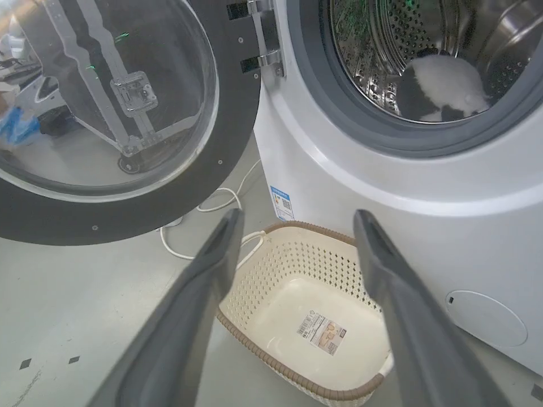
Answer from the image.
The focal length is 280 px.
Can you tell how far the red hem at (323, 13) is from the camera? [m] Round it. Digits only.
not visible
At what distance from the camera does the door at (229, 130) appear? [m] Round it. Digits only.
0.47
